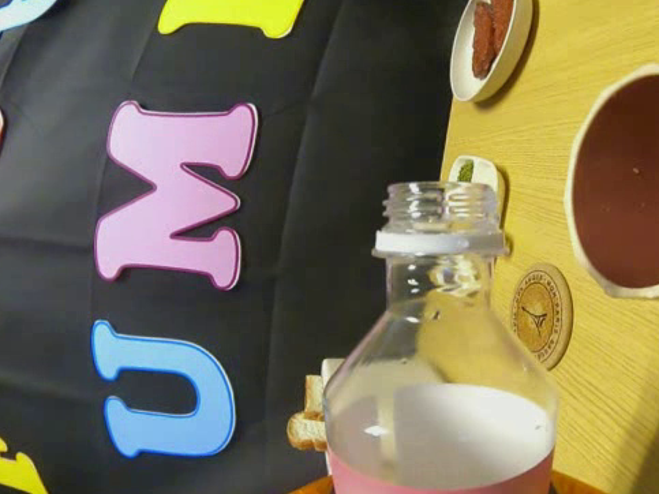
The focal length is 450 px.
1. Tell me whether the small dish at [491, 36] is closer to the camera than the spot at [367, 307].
yep
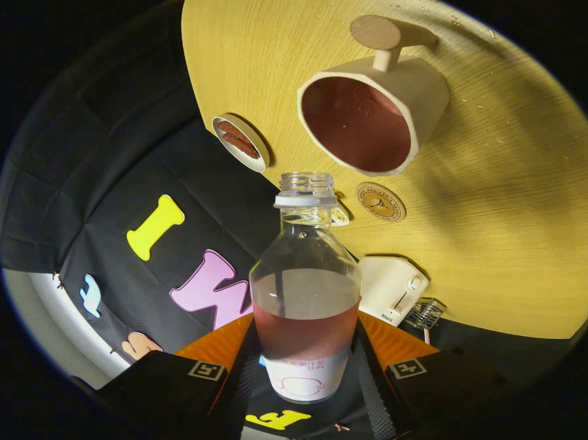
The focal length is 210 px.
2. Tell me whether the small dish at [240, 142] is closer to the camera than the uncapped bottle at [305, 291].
nope
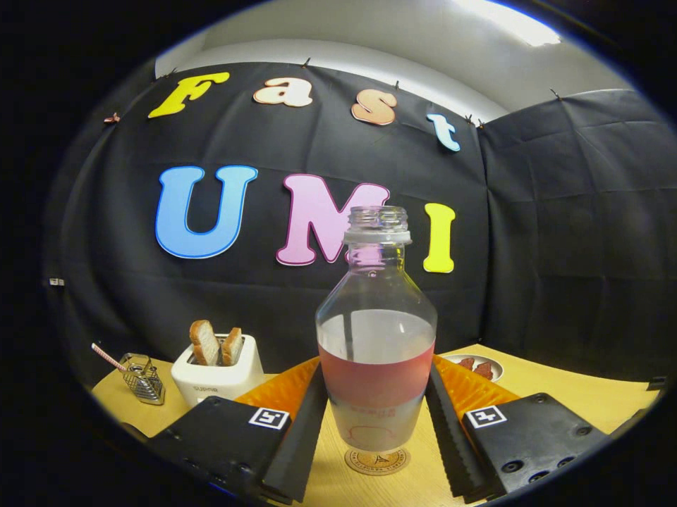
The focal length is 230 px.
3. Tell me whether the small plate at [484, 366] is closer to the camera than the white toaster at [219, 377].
nope
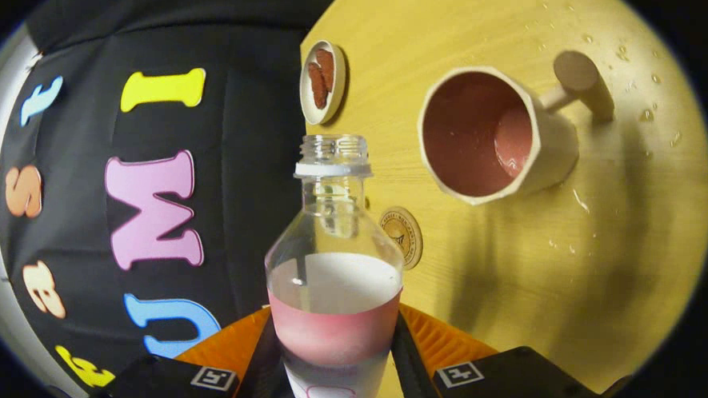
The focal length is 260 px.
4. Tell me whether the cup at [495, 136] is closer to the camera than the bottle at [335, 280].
nope
